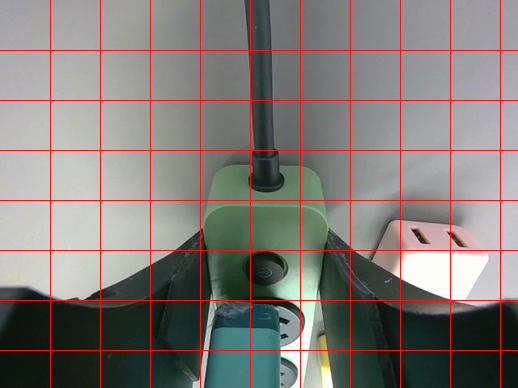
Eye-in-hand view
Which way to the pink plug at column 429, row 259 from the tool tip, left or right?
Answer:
right
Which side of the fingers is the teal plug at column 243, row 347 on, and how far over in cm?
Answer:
left: 0.7 centimetres
